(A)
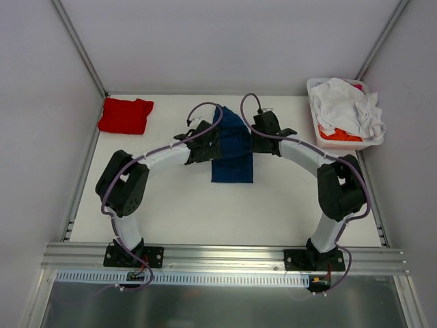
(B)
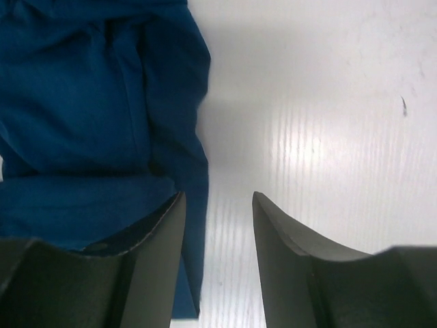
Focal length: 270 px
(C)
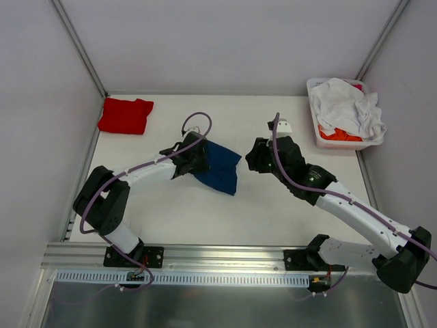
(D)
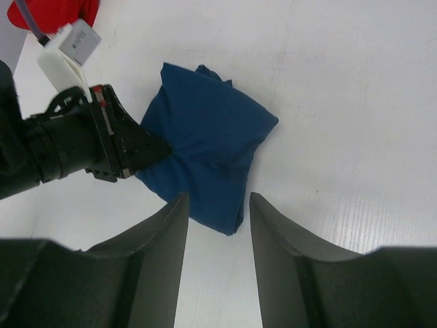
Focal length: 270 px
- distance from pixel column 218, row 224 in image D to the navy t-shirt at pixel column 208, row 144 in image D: 103mm
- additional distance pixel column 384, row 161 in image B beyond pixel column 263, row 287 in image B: 86mm
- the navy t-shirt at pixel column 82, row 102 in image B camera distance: 182mm
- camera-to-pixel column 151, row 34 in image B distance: 177mm
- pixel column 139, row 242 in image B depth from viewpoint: 79mm
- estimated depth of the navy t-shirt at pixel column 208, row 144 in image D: 344mm
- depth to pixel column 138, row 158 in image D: 298mm
